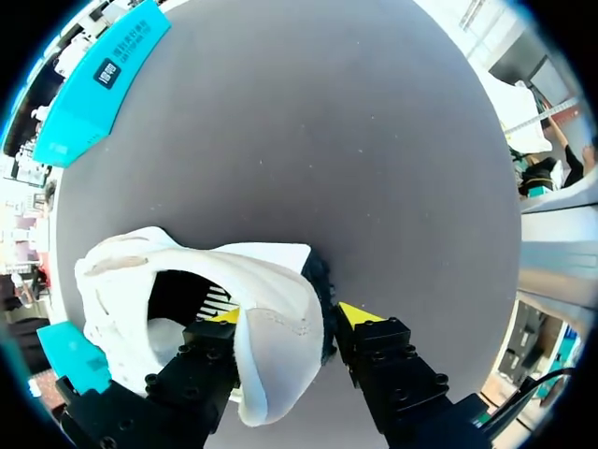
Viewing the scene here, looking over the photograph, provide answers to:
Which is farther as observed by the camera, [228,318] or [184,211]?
[184,211]

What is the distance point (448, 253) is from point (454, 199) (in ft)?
0.181

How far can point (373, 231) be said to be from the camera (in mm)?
160

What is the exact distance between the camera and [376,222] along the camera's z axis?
16.0 centimetres

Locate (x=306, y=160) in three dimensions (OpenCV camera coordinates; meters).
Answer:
(0.008, -0.060, 0.166)

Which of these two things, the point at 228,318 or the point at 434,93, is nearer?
the point at 228,318

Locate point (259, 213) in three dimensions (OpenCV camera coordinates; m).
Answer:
(-0.033, -0.013, 0.167)

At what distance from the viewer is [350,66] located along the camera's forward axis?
16.7 cm

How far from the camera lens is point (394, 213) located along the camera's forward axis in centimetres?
15.9

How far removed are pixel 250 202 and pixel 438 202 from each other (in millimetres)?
179

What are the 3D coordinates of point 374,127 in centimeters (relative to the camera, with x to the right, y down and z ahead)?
(7.4, -9.8, 16.3)

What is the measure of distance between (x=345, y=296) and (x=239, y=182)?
137 millimetres

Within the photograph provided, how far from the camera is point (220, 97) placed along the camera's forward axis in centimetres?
17.6

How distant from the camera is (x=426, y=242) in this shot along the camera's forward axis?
0.511ft

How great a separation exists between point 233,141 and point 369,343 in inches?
7.55

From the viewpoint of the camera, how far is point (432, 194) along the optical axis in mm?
157

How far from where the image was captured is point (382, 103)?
0.163 meters

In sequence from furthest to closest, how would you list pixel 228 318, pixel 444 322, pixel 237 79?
pixel 237 79 > pixel 444 322 > pixel 228 318

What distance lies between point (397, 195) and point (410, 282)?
8.0cm

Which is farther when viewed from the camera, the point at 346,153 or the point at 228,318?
the point at 346,153

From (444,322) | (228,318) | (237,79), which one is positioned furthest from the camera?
(237,79)

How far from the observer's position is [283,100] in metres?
0.171

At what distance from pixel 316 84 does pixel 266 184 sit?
0.407 feet
